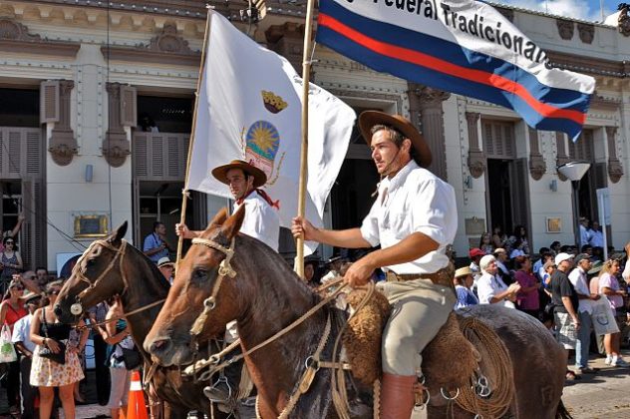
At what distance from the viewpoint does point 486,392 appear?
3.93m

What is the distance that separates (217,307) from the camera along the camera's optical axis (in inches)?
126

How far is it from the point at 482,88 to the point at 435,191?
2459mm

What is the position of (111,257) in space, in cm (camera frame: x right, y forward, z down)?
(-195, 599, 46)

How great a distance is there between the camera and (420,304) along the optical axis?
11.7 ft

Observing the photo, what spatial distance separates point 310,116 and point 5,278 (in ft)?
24.2

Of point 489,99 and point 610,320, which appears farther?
point 610,320

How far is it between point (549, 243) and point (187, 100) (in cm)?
1113

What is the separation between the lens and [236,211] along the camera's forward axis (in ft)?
10.9

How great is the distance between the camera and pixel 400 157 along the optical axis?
3832 millimetres

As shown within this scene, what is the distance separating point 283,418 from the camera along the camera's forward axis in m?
3.30

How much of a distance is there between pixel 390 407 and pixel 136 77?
467 inches

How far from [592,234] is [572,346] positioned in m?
7.86

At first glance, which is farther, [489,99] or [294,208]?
[294,208]

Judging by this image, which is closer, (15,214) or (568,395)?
(568,395)

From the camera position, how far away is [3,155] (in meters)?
13.2

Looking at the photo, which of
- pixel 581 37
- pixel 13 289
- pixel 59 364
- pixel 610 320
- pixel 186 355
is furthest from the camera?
pixel 581 37

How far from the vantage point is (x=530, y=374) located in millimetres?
4344

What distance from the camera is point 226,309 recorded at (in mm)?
3246

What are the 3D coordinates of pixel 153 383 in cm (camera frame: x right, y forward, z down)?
(-142, 550, 153)

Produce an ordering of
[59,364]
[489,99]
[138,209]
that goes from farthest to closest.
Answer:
[138,209]
[59,364]
[489,99]

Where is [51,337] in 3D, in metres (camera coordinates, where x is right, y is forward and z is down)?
(-3.05, 7.24, 1.48)

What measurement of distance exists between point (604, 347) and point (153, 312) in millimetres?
9787
